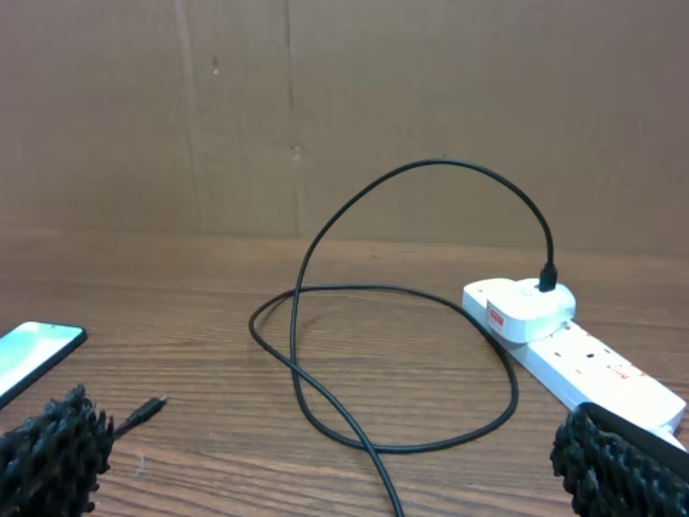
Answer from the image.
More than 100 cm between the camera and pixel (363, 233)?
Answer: No.
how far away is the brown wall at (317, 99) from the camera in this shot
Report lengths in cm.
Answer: 57.5 cm or so.
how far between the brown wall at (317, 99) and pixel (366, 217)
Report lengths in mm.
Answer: My estimate is 163 mm.
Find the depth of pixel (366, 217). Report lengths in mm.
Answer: Estimated at 626 mm.
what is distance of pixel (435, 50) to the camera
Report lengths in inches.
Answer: Looks like 20.8 in.
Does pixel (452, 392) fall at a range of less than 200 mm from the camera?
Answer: No.
